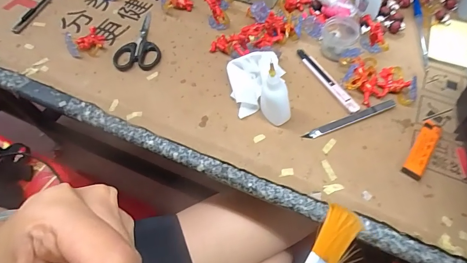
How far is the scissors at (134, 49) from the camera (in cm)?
49.0
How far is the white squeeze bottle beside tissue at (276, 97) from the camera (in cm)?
38.3
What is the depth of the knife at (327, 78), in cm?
44.5
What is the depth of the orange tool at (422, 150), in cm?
38.3
